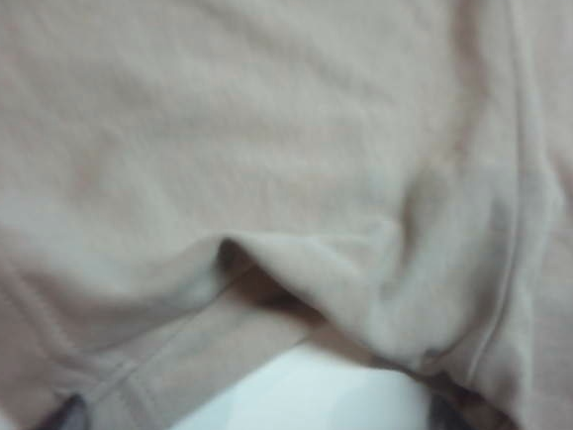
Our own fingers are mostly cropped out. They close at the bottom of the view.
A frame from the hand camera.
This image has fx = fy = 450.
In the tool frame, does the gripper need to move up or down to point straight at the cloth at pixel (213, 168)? up
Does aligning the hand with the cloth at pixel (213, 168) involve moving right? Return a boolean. False
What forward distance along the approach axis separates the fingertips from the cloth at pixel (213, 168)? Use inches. 2.5
